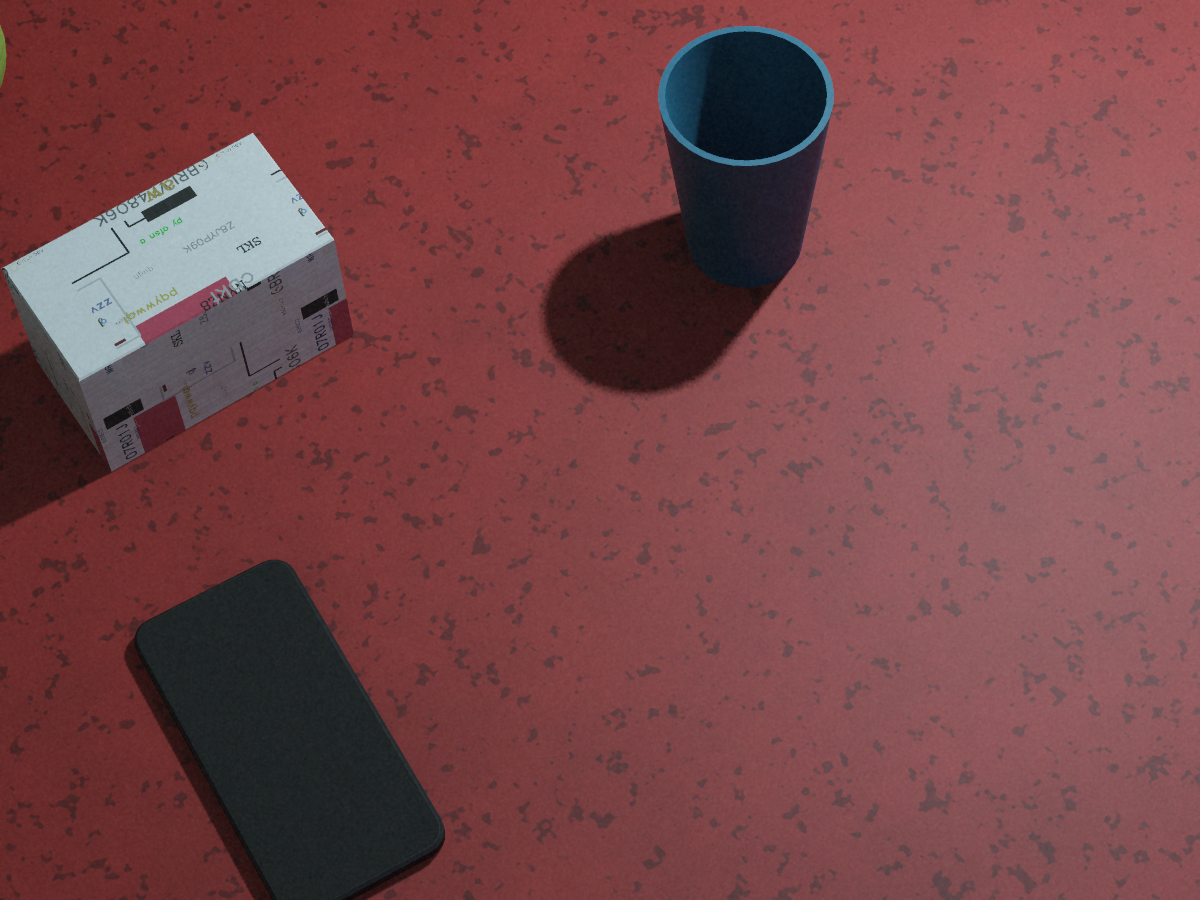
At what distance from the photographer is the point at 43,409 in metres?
1.322

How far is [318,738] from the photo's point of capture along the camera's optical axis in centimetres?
122.4

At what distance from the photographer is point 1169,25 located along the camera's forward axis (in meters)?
1.409

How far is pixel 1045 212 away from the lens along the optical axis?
4.449 ft

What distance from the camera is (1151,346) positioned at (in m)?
1.316

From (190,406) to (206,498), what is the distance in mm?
42

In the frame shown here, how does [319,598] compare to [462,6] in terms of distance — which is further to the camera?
[462,6]

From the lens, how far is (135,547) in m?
1.284

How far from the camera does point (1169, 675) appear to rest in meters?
1.232

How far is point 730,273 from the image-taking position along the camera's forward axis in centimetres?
133.1

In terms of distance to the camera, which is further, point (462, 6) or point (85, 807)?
point (462, 6)

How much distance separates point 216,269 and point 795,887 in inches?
14.33

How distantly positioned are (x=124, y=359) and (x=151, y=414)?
4.9cm

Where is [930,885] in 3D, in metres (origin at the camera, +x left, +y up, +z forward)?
(-0.135, -0.178, 1.188)

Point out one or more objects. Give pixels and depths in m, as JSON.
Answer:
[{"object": "cup", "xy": [745, 119], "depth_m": 1.323}]

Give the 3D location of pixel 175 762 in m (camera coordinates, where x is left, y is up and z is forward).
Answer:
(0.180, -0.132, 1.230)

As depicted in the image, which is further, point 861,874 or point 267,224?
point 267,224

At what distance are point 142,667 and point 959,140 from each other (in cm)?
45.7
